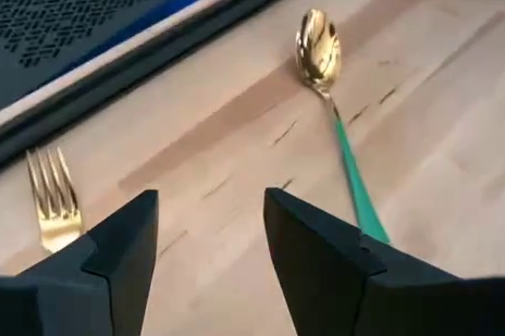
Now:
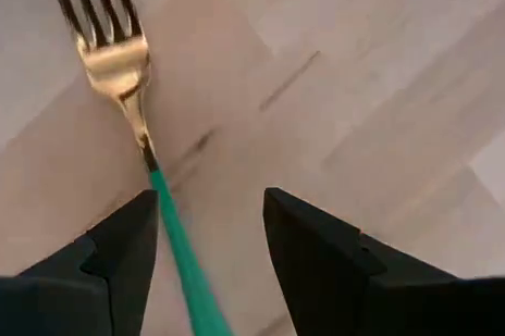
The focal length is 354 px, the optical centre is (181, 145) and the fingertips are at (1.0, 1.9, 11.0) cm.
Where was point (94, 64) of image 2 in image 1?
[46, 230]
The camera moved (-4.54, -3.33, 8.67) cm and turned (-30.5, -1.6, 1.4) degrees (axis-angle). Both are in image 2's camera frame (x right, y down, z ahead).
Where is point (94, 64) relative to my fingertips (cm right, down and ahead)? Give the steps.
Match in image 1: (46, 230)
Lens distortion: small
Corrected for the turn = (46, 230) rotated by (30.5, 1.6, -1.4) degrees = (55, 40)
Parallax in x = 55 − 94 = -39 px
Pixels from centre = 55 − 181 = -126 px
Depth = (focal length × move right − pixels from centre × move ahead) ÷ parallax = (354 × (-4.54) − (-126) × 8.67) ÷ (-39) = (-1607.16 − (-1092.42)) ÷ (-39) = -514.74 ÷ (-39) = 13.2 cm
Right of the camera = (x − centre x) × depth ÷ focal length = (94 − 181) × 13.2 ÷ 354 = -3.2 cm
Down from the camera = (y − centre y) × depth ÷ focal length = (64 − 145) × 13.2 ÷ 354 = -3.0 cm
Offset = (right, down, depth) − fingertips = (-3.2, -3.0, 13.2) − (1.0, 1.9, 11.0) = (-4.2, -4.9, 2.2) cm
Would the fingertips close on that exact spot? no
